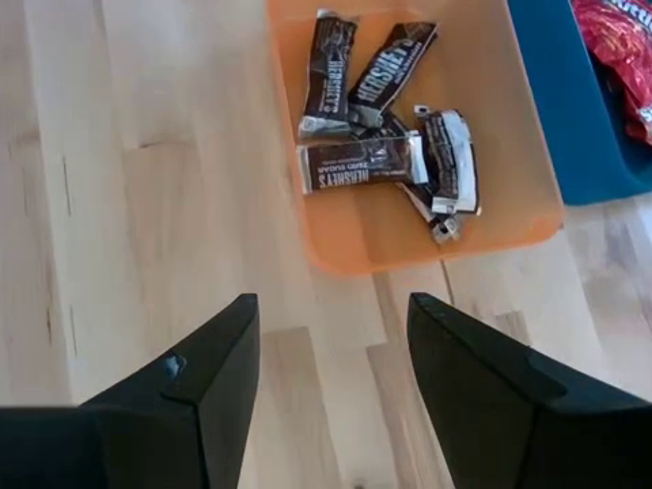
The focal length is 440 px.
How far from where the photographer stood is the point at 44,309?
235 mm

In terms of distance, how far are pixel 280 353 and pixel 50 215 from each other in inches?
6.03

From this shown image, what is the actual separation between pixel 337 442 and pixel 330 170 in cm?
15.3

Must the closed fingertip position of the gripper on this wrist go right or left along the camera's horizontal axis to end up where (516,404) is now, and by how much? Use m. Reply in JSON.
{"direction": "right", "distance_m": 0.023}

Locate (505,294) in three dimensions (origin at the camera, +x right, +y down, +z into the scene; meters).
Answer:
(0.110, 0.030, 0.276)

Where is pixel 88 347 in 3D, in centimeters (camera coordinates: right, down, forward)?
(-13.0, 5.6, 23.5)

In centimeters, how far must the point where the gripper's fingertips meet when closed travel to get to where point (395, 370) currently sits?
16.2

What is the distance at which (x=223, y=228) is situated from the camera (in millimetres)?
257

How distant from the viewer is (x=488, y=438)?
0.07 m

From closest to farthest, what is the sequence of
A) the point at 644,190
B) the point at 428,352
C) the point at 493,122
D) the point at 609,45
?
the point at 428,352, the point at 644,190, the point at 493,122, the point at 609,45

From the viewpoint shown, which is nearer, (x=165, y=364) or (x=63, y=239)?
(x=165, y=364)

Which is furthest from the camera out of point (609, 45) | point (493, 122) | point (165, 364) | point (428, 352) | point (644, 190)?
point (609, 45)

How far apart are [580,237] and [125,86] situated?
30.2 centimetres

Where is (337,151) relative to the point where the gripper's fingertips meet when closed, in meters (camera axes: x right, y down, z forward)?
(0.001, -0.072, 0.147)

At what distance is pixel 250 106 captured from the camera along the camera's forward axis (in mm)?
272

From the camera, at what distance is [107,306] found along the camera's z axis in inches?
9.46

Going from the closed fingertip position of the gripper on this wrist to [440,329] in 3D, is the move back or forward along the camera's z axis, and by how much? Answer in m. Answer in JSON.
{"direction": "back", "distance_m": 0.021}

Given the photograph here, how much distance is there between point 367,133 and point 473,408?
8.46 inches

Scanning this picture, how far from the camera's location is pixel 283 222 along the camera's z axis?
263 millimetres

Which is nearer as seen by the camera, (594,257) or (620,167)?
(620,167)

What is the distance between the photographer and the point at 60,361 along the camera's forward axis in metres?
0.23

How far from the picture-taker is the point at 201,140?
264 mm

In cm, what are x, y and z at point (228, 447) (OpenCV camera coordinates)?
(-1.6, 3.4, 7.3)

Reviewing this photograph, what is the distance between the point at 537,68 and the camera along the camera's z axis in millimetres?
274

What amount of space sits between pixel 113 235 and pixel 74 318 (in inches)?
1.98

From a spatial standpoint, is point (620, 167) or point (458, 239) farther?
point (458, 239)

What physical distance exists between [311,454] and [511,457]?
19.9 centimetres
